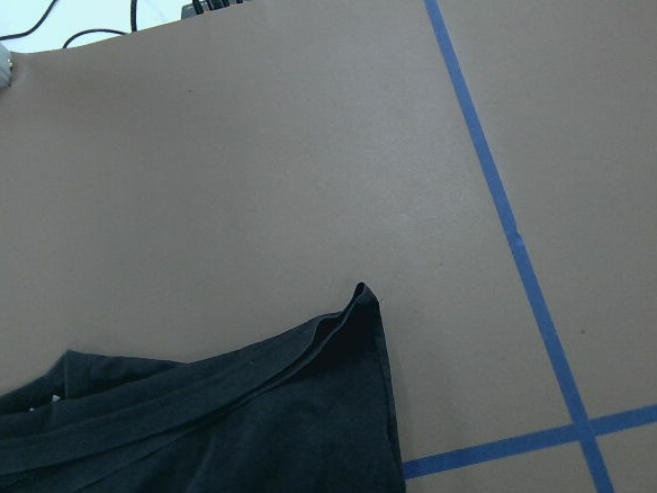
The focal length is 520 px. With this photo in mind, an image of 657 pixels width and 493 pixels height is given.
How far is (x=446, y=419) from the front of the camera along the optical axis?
13.01 inches

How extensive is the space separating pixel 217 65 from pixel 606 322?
35.9cm

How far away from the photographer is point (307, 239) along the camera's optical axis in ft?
1.254

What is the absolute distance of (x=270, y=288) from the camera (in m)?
0.373

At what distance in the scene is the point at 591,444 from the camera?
315 millimetres

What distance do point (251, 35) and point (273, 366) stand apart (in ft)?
0.936

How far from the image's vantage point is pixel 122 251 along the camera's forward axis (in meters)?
0.396

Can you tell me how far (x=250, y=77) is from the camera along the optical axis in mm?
437

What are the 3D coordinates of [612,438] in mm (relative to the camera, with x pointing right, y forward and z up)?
(172, 315, -116)

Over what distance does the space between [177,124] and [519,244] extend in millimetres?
284

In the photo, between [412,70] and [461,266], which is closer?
[461,266]

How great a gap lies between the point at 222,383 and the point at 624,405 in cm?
25.4

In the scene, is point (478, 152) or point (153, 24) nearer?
point (478, 152)

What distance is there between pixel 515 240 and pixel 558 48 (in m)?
0.168

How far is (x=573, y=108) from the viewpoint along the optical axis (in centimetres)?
39.2

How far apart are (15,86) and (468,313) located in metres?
0.429

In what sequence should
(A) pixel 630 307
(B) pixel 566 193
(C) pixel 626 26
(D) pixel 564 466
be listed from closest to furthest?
1. (D) pixel 564 466
2. (A) pixel 630 307
3. (B) pixel 566 193
4. (C) pixel 626 26

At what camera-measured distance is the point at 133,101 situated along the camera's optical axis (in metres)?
0.442

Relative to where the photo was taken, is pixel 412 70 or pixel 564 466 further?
pixel 412 70

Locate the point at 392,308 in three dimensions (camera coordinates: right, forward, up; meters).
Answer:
(0.044, 0.358, -0.043)

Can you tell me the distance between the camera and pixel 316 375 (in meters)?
0.345

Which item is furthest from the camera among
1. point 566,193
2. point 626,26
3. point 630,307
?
point 626,26

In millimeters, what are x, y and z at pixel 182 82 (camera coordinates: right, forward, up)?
(-124, 443, 140)
